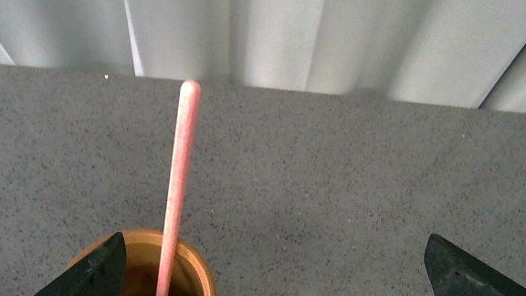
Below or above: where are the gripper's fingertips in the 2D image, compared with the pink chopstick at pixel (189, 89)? below
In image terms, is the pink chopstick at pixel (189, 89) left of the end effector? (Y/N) Y
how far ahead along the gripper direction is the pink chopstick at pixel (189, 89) 7.1 cm
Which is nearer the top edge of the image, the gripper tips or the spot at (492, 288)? the gripper tips
